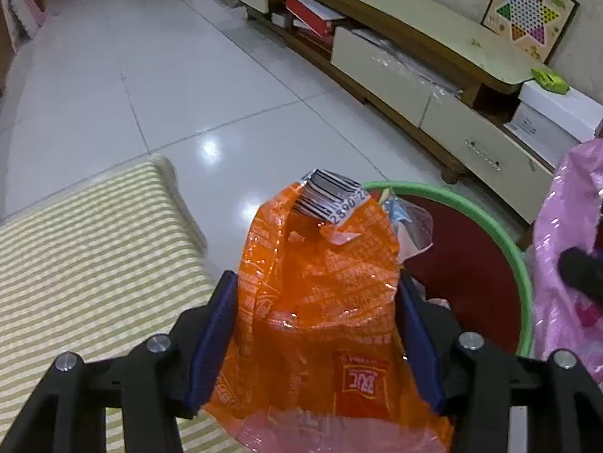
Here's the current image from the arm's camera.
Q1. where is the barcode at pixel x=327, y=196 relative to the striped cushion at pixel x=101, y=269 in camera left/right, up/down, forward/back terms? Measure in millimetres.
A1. Right 196 millimetres; up 67 millimetres; back 136 millimetres

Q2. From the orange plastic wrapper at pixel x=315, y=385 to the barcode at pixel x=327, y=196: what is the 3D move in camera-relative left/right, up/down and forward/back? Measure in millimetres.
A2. Right 4 millimetres; up 62 millimetres; forward 14 millimetres

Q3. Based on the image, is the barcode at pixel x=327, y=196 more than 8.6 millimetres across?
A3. Yes

